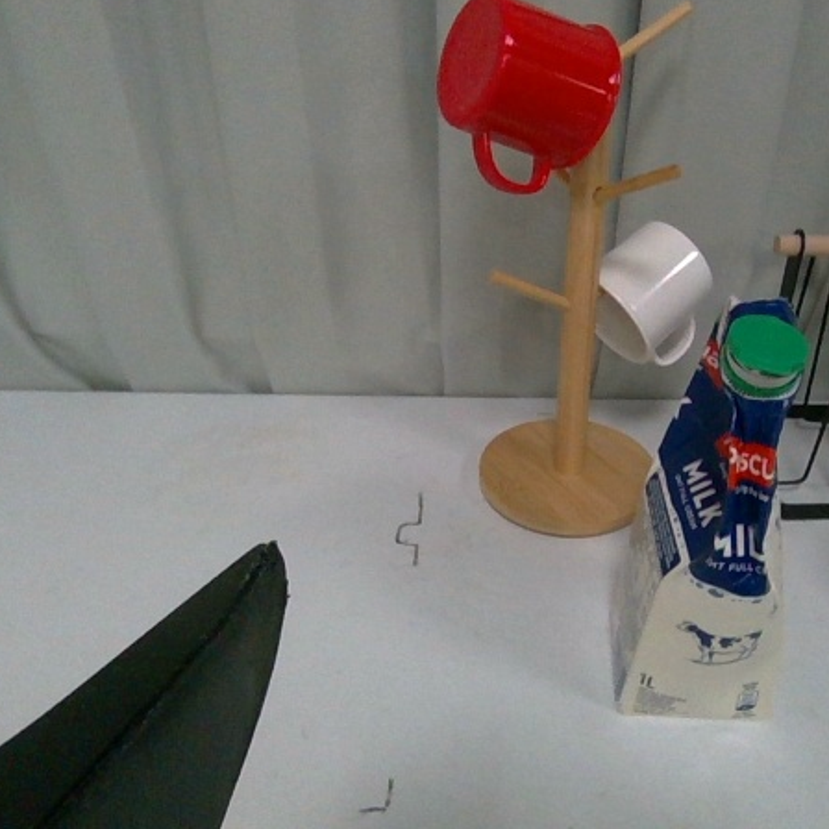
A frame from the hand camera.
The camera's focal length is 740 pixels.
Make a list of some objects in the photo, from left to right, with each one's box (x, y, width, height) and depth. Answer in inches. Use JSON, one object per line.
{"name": "wooden mug tree", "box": [479, 2, 213, 535], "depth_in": 20.2}
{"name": "white mug", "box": [596, 222, 116, 144], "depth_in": 17.9}
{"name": "milk carton", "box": [611, 300, 196, 420], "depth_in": 12.1}

